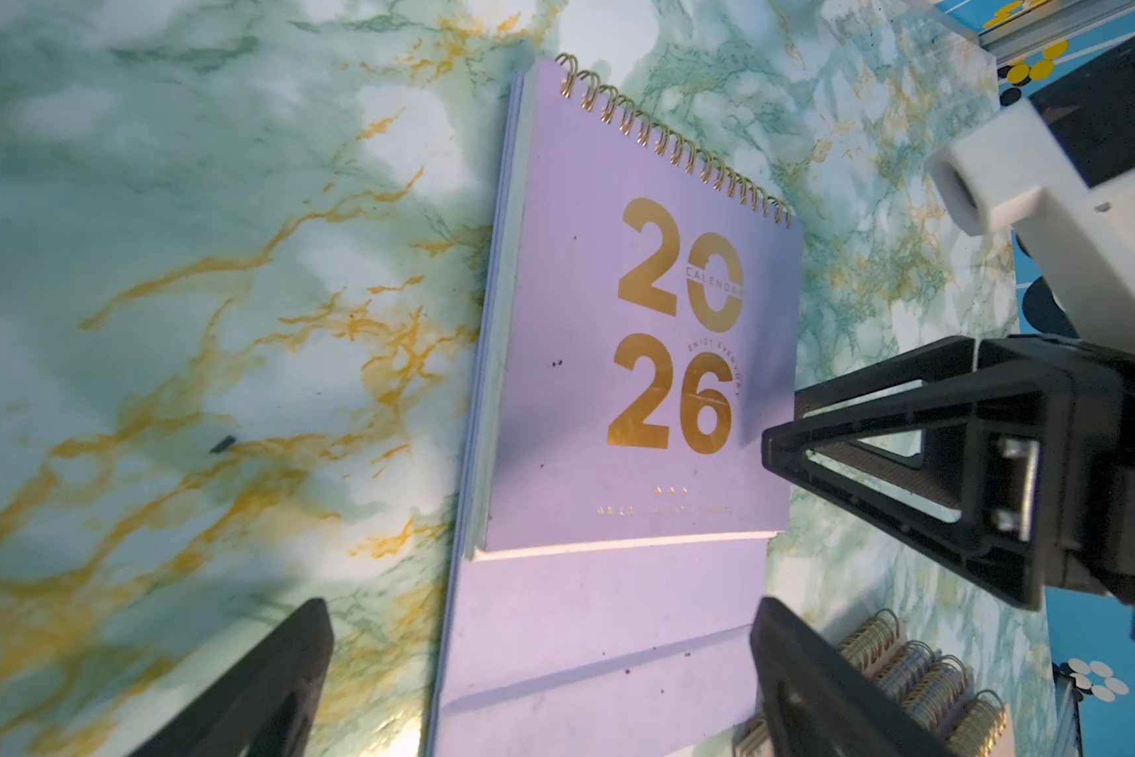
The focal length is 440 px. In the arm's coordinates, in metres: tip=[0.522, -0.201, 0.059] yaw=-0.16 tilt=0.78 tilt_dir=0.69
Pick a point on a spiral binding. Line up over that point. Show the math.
Spiral binding: pixel (716, 168)
Spot straight below the gripper: (458, 568)
Error right in the image ≈ 0.104 m
Error up in the image ≈ 0.135 m
Image right, in the arm's axes = (cos(yaw), sin(yaw)) = (cos(-0.16), sin(-0.16)) = (0.987, -0.159)
Image up, in the arm's axes = (-sin(yaw), cos(yaw)) = (0.159, 0.987)
Move = error right × image right + error up × image up = 0.104 × (0.987, -0.159) + 0.135 × (0.159, 0.987) = (0.124, 0.117) m
Goal = tip + move = (0.522, -0.201) + (0.124, 0.117) = (0.646, -0.084) m
Length of the move = √(0.124² + 0.117²) = 0.170 m
Lined up before moving (within 0.02 m)? 0.170 ≥ 0.02, so no
